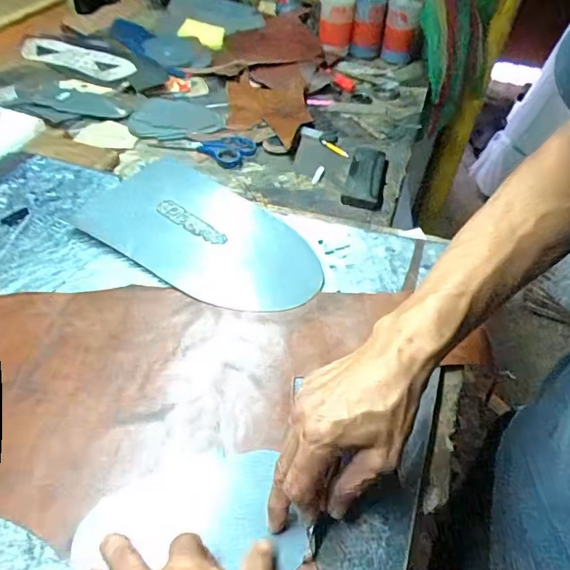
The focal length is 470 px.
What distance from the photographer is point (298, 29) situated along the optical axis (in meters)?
1.086

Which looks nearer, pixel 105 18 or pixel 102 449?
pixel 102 449

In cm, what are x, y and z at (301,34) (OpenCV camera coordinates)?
(3.8, -58.5, 108.6)

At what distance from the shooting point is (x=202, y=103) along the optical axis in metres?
0.889

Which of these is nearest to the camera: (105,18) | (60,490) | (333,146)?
(60,490)

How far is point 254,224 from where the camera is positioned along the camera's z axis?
0.585 m

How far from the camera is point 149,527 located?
36.0cm

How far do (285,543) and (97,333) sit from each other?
272 mm

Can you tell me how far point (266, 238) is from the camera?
0.568 m

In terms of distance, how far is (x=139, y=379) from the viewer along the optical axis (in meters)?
0.444

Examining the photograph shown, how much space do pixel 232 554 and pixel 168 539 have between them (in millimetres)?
50

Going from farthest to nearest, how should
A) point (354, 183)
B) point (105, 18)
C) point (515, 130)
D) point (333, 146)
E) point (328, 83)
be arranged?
point (515, 130) > point (105, 18) > point (328, 83) > point (333, 146) > point (354, 183)

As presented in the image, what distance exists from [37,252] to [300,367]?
352 mm

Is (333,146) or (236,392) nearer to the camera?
(236,392)

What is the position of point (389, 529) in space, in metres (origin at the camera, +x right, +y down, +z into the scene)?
(0.078, 0.182, 0.352)

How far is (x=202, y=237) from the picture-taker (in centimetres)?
56.5

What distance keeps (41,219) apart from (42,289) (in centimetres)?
12.6

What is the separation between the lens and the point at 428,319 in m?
0.328

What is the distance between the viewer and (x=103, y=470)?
388 millimetres

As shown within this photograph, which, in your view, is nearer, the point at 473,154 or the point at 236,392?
the point at 236,392

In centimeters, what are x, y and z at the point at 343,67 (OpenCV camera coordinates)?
(13.1, -48.4, 103.5)

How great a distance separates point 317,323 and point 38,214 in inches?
15.68

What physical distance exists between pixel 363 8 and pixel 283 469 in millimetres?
1050
